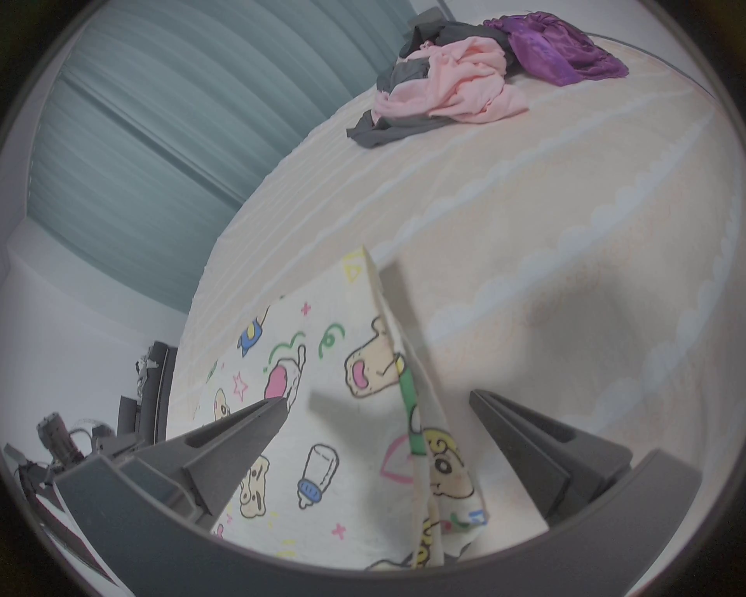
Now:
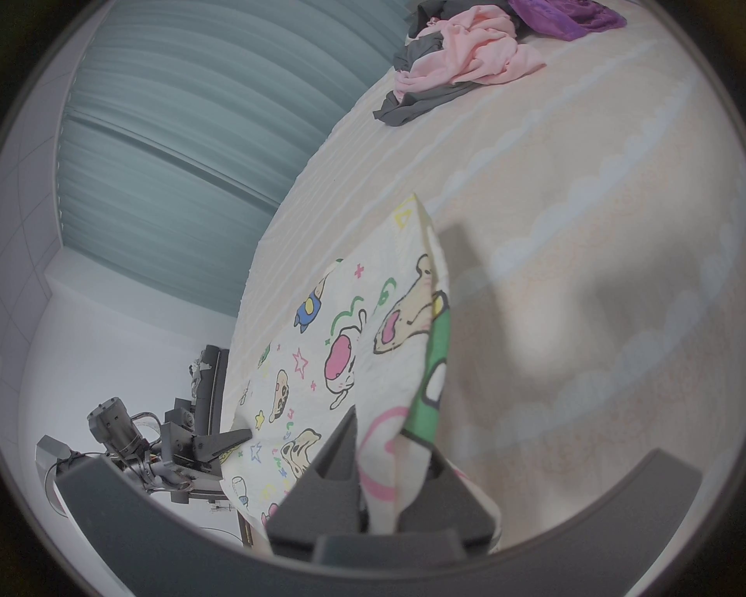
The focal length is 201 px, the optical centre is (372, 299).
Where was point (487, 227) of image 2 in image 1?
[431, 285]
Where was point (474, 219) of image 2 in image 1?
[421, 274]
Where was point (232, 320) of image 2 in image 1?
[182, 317]
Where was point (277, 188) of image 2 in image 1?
[244, 184]
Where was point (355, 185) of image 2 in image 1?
[316, 204]
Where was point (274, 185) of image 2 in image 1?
[242, 181]
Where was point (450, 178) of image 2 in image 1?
[406, 222]
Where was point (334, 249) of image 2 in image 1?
[285, 272]
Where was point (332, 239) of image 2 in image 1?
[286, 259]
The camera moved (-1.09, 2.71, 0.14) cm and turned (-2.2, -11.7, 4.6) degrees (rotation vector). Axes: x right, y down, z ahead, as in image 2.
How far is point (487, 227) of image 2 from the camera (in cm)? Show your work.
Same point in image 1: (431, 285)
Lens distortion: too large to triangulate
Depth by eye ≈ 10.8 cm
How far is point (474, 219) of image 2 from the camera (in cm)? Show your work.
Same point in image 1: (421, 274)
Lens distortion: too large to triangulate
Depth by eye ≈ 11.6 cm
